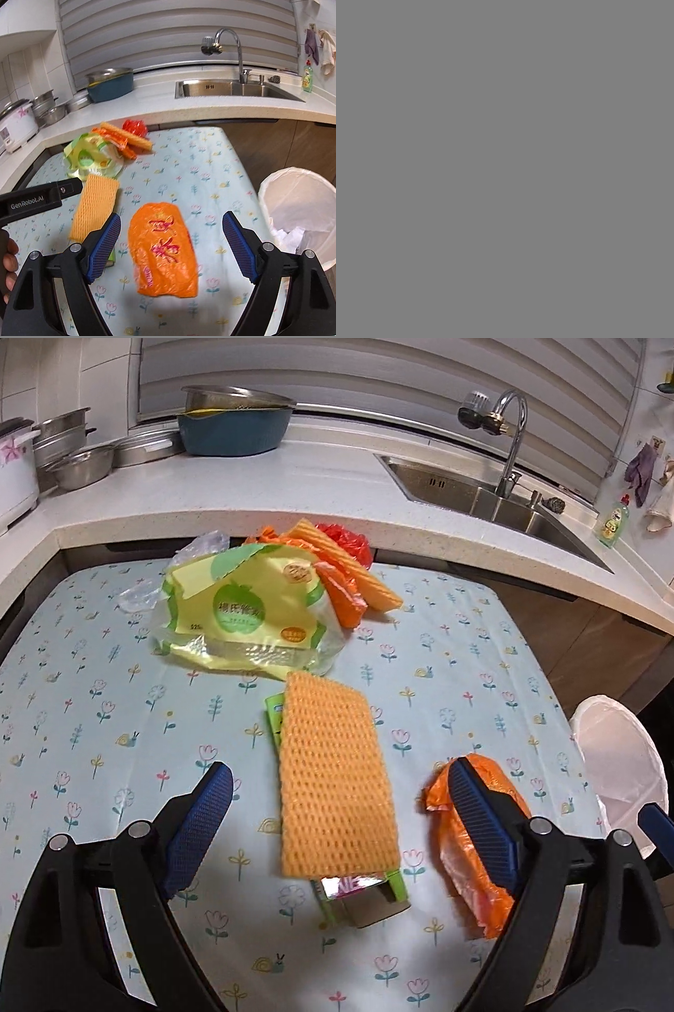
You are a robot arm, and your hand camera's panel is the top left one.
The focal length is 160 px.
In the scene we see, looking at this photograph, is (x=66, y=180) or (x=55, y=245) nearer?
(x=66, y=180)

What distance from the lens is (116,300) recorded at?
147mm

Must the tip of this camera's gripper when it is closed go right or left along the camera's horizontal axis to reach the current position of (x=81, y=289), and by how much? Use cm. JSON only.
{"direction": "left", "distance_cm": 4.1}

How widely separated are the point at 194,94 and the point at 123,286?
921 millimetres

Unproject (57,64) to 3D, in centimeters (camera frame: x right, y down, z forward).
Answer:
(-79.8, -76.0, 76.4)

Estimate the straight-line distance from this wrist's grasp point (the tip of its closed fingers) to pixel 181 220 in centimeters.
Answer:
9.1

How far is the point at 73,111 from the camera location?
2.528ft

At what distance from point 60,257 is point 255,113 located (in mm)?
531

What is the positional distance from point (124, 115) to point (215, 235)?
433 mm

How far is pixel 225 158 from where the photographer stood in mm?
335

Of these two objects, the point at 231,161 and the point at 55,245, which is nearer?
the point at 55,245

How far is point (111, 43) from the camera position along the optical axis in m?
0.749

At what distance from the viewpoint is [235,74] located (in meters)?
0.816

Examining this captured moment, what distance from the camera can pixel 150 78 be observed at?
2.872ft

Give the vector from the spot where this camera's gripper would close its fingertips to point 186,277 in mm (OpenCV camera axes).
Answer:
(17, 81, 21)

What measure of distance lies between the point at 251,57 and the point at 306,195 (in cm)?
94.7

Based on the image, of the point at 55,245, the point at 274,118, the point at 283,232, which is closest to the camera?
the point at 55,245

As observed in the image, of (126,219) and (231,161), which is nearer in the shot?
(126,219)

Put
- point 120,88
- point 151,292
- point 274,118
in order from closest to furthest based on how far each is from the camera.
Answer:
point 151,292
point 274,118
point 120,88

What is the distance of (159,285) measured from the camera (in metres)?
0.142

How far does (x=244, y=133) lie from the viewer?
48.5 centimetres

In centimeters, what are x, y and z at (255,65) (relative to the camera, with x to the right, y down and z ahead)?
(57.9, -69.6, 79.1)

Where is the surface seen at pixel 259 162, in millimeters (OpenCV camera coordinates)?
(361, -24, 557)

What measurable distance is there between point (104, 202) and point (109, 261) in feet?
0.329

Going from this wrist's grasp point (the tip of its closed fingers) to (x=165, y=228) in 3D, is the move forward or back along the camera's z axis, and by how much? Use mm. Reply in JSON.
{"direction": "forward", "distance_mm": 66}

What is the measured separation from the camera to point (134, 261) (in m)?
0.164

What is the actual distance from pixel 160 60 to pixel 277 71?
806 millimetres
